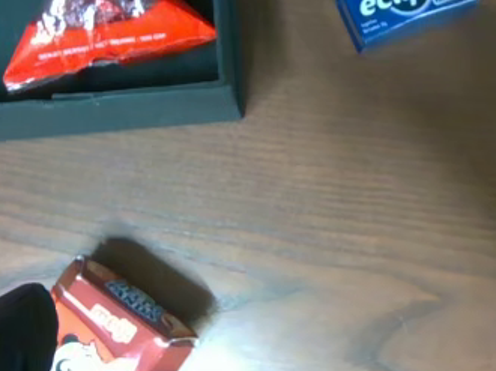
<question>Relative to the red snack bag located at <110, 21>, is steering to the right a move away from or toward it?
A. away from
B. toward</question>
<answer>A</answer>
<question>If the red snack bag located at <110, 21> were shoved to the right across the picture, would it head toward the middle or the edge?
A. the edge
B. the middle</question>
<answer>B</answer>
